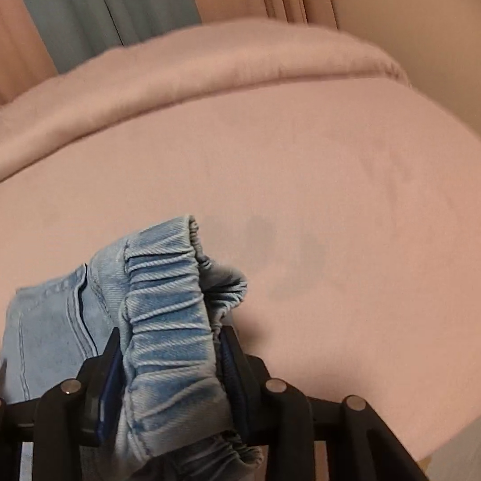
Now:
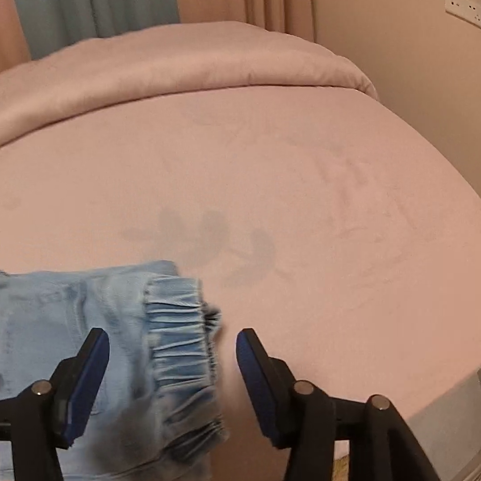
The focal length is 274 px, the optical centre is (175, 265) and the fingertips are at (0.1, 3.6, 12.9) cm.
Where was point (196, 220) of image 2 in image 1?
[241, 226]
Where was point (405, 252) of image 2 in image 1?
[457, 253]
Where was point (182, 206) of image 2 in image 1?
[225, 212]
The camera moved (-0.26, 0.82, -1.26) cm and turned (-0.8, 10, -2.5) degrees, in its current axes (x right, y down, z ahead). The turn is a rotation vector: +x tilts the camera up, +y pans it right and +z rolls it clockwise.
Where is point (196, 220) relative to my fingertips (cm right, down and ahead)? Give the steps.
Match in image 1: (241, 226)
Lens distortion: small
With the camera's turn undone = (241, 226) rotated by (0.8, -10, 2.5) degrees = (194, 225)
Disparity in y = 225 − 220 = 5 px, too small to triangulate
Depth ≈ 27.6 cm
Right of the camera = (x − centre x) × depth / focal length = (196 − 175) × 27.6 / 274 = 2.1 cm
Down from the camera = (y − centre y) × depth / focal length = (220 − 265) × 27.6 / 274 = -4.5 cm
Offset = (right, down, depth) − fingertips = (2.1, -4.5, 27.6) − (0.1, 3.6, 12.9) = (2.0, -8.1, 14.7) cm
Would closing now pinch that exact spot? no
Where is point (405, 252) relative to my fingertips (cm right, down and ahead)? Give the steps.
Match in image 1: (457, 253)
Lens distortion: too large to triangulate
Depth ≈ 21.5 cm
Right of the camera ≈ 24.5 cm
Down from the camera ≈ -1.4 cm
Offset = (right, down, depth) − fingertips = (24.5, -1.4, 21.5) − (0.1, 3.6, 12.9) = (24.4, -5.0, 8.6) cm
Would closing now pinch that exact spot? no
